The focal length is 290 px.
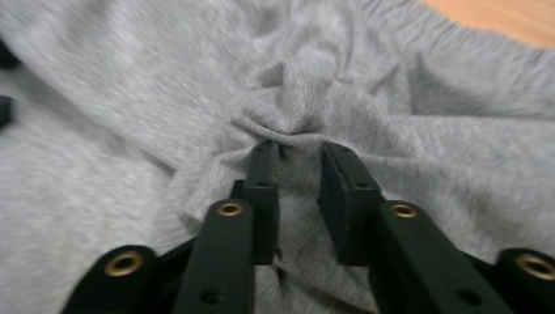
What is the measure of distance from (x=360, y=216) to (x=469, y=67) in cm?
15.2

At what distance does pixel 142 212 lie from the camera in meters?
0.13

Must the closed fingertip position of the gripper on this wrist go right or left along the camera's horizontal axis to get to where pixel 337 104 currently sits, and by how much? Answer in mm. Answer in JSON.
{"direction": "right", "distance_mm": 21}

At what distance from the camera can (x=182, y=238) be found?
10.7 centimetres

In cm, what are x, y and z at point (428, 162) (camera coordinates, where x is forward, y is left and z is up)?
(11.8, -6.3, -0.3)

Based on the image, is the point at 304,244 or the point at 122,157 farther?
the point at 122,157

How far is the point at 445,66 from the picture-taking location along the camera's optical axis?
17.2 centimetres

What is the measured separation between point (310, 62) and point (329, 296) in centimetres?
12.5

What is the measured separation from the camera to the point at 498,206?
11.0cm

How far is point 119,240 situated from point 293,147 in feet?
0.29

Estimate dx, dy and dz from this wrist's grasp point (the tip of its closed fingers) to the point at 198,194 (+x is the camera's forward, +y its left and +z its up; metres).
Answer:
(0.002, 0.040, -0.009)

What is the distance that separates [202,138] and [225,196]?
38 mm

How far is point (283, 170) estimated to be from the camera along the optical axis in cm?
12.2

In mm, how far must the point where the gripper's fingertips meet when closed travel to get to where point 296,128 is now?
22

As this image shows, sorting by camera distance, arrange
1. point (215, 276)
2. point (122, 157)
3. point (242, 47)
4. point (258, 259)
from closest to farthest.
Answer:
point (215, 276), point (258, 259), point (122, 157), point (242, 47)

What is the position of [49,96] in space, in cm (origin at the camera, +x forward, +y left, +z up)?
(16.5, 13.3, 3.5)

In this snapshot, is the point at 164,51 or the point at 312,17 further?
the point at 312,17

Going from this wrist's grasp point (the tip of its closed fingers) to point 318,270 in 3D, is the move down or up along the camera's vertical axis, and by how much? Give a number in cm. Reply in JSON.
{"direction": "down", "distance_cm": 3.2}

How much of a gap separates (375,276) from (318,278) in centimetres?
2.8

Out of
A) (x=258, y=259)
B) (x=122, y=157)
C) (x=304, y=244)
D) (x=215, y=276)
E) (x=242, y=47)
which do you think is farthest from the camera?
(x=242, y=47)

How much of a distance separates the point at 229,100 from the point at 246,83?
16 mm

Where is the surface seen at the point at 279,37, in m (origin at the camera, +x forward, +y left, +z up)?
(0.178, -0.002, 0.075)

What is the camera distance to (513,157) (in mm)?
131

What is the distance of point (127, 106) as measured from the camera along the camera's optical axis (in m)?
0.14

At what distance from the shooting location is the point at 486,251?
10.7cm

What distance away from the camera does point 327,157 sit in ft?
0.32

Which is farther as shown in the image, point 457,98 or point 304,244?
point 457,98
